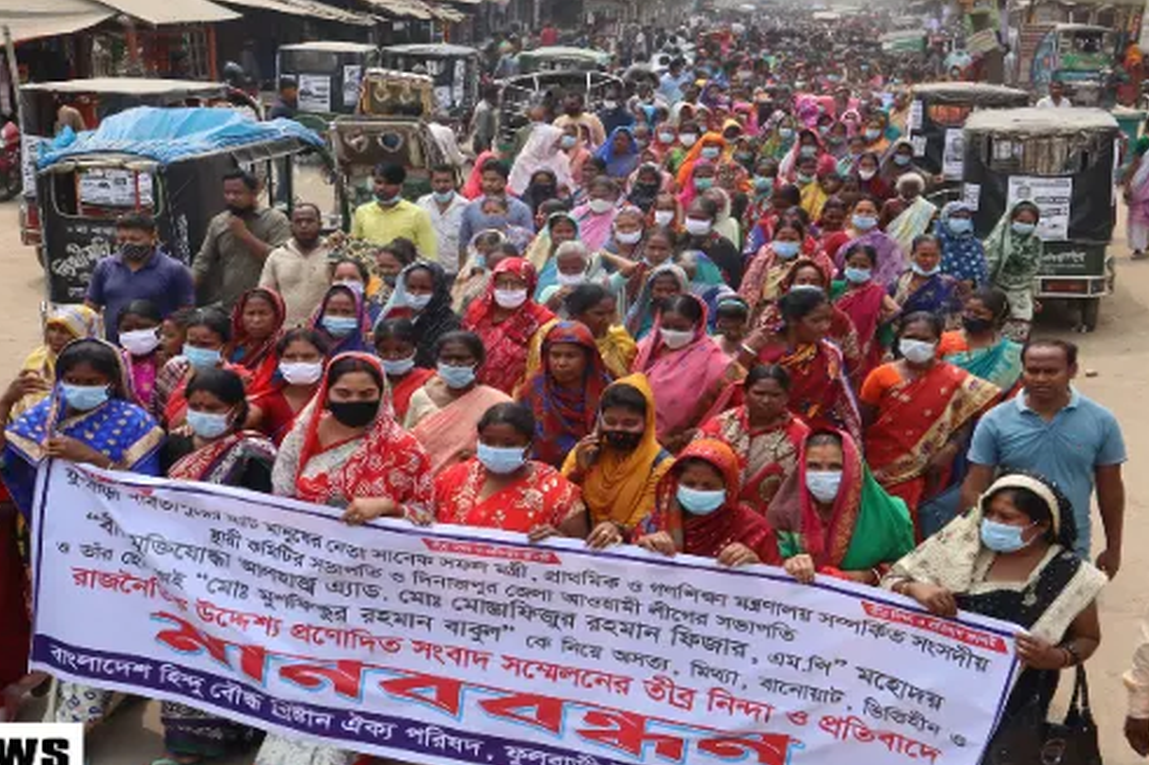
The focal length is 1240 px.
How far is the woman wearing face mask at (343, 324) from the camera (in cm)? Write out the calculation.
Edges: (340, 284), (340, 353)
Physical size ~ 30.1 cm
Size in the image = 353 - 284 = 69 px
Depth = focal length * physical size / size in the image = 1240 * 30.1 / 69 = 540.9 cm
